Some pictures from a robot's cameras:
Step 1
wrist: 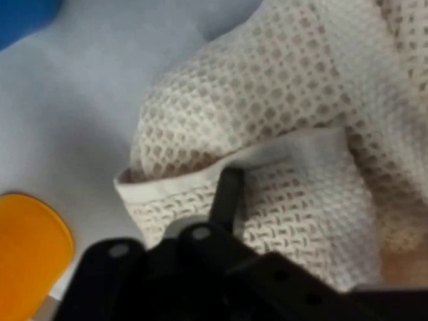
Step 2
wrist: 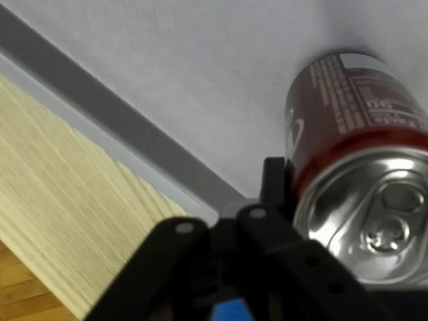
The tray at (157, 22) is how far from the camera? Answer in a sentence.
I'd estimate 21.8 cm.
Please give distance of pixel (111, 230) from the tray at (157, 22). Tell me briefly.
About 13.5 cm.
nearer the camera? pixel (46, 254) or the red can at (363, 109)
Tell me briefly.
The red can at (363, 109).
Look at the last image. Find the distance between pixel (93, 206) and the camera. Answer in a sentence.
Pixel (93, 206) sits about 28.5 cm away.
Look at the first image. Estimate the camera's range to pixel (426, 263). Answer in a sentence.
Its depth is about 15.0 cm.
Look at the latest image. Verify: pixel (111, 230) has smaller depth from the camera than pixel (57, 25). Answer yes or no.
no
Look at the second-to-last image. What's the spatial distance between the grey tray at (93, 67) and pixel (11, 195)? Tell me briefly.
Estimated: 10.0 cm.
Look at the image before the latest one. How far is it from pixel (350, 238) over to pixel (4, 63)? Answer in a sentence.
I'd say 19.3 cm.
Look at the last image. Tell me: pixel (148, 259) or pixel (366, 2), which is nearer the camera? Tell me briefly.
Going with pixel (148, 259).
